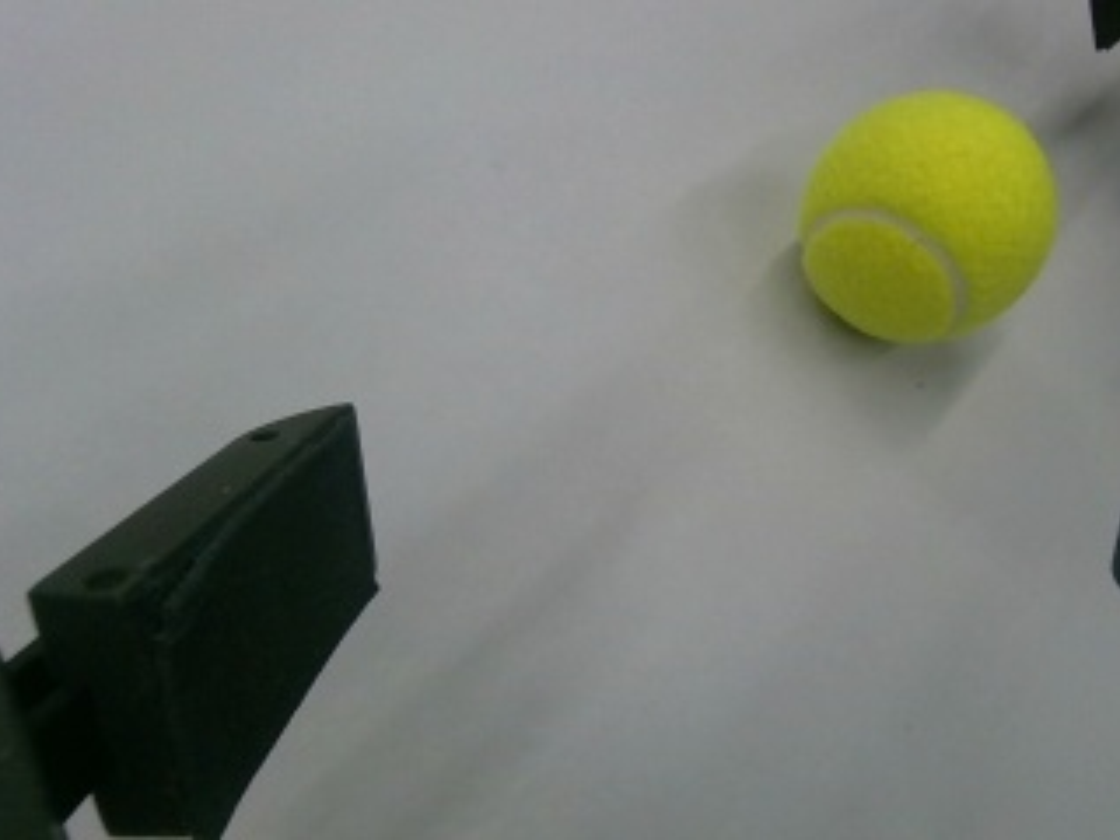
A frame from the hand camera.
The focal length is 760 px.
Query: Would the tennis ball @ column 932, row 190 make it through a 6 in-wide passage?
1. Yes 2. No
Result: 1.
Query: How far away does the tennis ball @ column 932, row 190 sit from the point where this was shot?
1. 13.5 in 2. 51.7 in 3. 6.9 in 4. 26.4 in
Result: 3.
